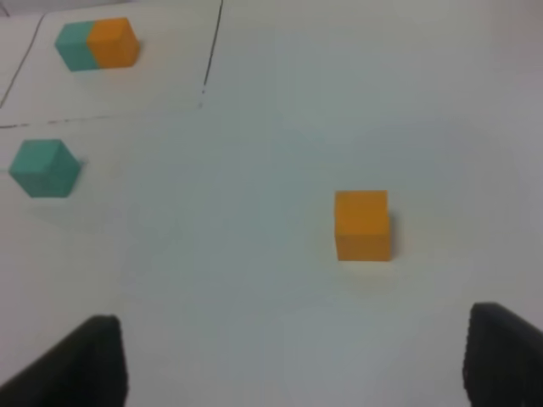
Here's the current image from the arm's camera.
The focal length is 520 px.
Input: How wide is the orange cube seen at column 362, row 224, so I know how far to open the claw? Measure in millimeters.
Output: 39 mm wide.
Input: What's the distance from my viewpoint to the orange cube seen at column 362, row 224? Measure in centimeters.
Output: 37.7 cm or so.
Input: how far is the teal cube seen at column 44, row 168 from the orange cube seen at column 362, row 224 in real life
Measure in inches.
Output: It's about 11.4 in.
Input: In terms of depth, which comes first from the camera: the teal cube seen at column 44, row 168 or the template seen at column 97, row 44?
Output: The teal cube, by the look of it.
